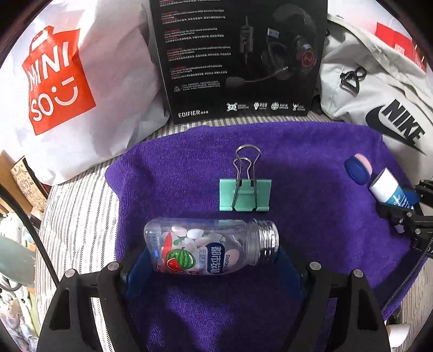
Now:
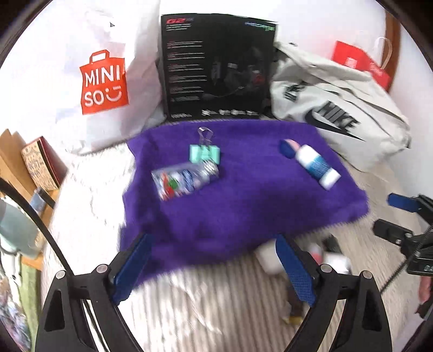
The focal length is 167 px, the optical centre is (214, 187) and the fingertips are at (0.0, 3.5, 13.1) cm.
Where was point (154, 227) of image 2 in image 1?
out of view
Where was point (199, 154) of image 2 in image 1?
[236, 195]
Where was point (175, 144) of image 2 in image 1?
[185, 170]
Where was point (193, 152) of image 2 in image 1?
[226, 193]
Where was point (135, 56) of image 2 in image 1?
[97, 18]
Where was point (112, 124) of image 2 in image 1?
[79, 141]
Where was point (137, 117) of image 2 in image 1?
[117, 123]
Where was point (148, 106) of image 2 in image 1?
[136, 102]
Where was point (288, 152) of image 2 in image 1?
[360, 176]
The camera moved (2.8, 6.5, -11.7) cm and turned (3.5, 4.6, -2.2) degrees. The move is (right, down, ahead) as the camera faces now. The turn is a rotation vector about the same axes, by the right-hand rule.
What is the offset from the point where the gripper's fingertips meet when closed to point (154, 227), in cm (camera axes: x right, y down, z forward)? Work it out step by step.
Same point in image 1: out of view, so can't triangulate
Depth ≈ 16.7 cm
Right of the camera ≈ -6.3 cm
Down from the camera ≈ 4.2 cm
From the fingertips = (right, down, depth) - fingertips = (-6.3, 4.2, 16.7) - (0.0, 3.5, 13.1) = (-6.3, 0.7, 3.6) cm
Would the fingertips close on that exact spot? no
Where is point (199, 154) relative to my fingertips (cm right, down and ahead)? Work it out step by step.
Same point in image 1: (236, 195)
Lens distortion: small
With the camera's turn undone = (236, 195) rotated by (-3.5, -4.6, 2.2) degrees = (222, 206)
Shift in y = 206 - 154 = 52 px
Pixels from centre = 206 - 187 = 19 px
Depth = (focal length · move down - pixels from centre · move ahead) / shift = (167 · 6.5 - 19 · (-11.7)) / 52 = (1085.5 - (-222.3)) / 52 = 1307.8 / 52 = 25.1 cm
Right of the camera ≈ -2.2 cm
Down from the camera ≈ -5.2 cm
From the fingertips = (right, down, depth) - fingertips = (-2.2, -5.2, 25.1) - (0.0, 3.5, 13.1) = (-2.2, -8.7, 12.0) cm
Would the fingertips close on that exact spot? no
